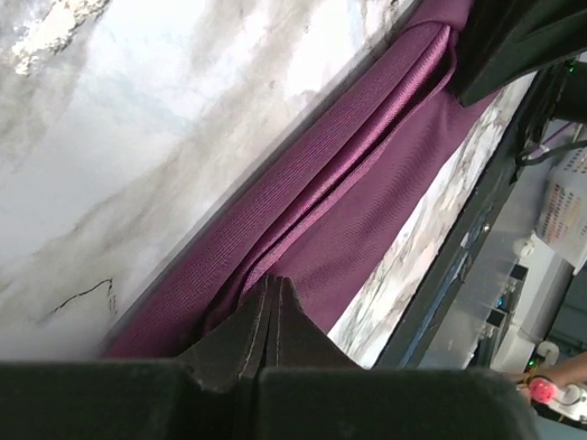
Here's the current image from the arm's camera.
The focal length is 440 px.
### For the log: distance between the point at (83, 75) and the point at (239, 111) (mm)? Roughly is fine. Answer in JSON.
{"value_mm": 44}

### What depth does the camera see the point at (83, 75) at (mm)? Roughly is fine. Answer in JSON.
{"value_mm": 82}

### does the point at (155, 259) sit closer to the lens than the point at (431, 307) does
Answer in JSON.
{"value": true}

### Is the point at (550, 321) out past 1200 mm from the camera? Answer in JSON.
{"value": true}

### The point at (155, 259) and the point at (86, 288): distance (mm)? Roughly is fine. Answer in JSON.
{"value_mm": 19}

### How long would a straight line from the point at (431, 307) to the point at (550, 321) be (mm)? Roughly is fine. Answer in JSON.
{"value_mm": 2231}

